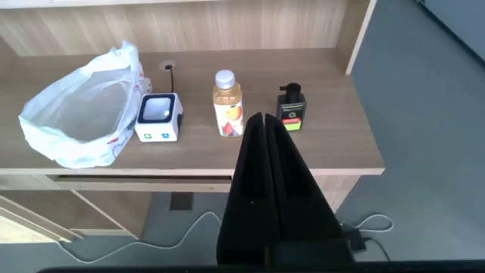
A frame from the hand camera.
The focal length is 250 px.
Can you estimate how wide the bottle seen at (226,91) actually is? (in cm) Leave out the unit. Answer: 5.8
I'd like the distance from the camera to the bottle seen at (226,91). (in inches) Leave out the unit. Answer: 19.6
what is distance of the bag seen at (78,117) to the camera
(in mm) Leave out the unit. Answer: 654
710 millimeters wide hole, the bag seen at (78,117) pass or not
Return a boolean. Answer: true
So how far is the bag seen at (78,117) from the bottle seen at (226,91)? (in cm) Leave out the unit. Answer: 43.6
